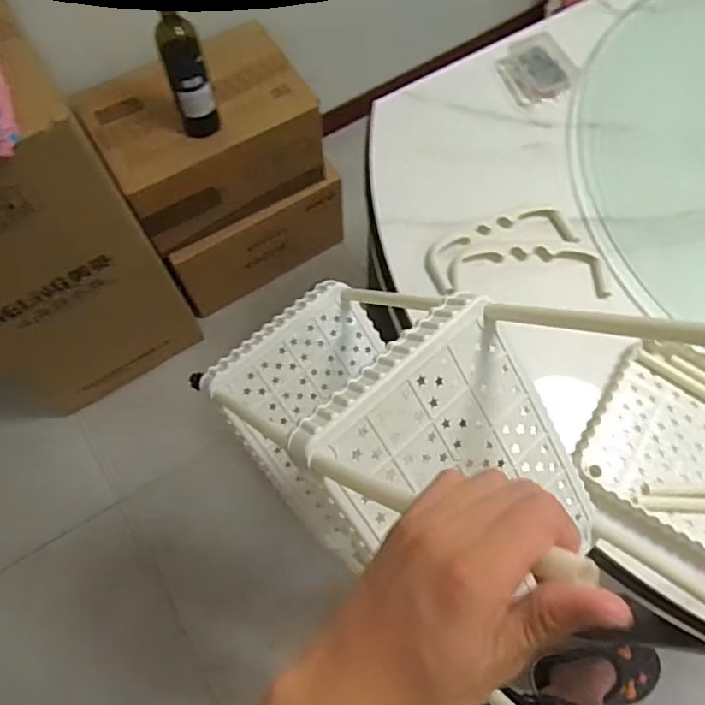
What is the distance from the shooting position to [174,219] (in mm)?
1282

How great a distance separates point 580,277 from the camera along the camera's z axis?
758 mm

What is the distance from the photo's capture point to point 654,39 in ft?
2.972

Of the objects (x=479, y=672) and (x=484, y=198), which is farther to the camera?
(x=484, y=198)

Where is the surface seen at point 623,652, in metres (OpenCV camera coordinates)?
(0.538, 0.596, 1.221)

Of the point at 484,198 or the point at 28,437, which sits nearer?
the point at 484,198

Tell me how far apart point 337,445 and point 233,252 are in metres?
1.117

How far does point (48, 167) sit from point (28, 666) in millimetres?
997

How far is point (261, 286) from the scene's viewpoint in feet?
5.196

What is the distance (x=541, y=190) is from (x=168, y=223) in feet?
2.562

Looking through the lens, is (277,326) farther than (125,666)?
No

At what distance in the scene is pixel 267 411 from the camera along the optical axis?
648mm

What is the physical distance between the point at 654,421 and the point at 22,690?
1.300 metres

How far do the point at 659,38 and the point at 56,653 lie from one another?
1.569 m

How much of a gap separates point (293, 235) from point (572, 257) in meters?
0.889

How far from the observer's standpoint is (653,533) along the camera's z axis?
64.3cm

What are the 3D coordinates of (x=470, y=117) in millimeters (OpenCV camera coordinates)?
(167, -332, 867)

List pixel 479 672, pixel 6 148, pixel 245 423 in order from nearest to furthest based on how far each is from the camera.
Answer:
pixel 479 672 → pixel 245 423 → pixel 6 148

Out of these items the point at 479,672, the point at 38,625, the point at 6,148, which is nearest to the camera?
the point at 479,672

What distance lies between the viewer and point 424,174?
0.843m

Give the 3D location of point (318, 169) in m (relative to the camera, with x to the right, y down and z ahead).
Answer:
(-0.077, -0.416, 1.399)

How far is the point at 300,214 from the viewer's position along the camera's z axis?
1.497 m

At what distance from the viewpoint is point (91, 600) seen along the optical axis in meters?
1.294
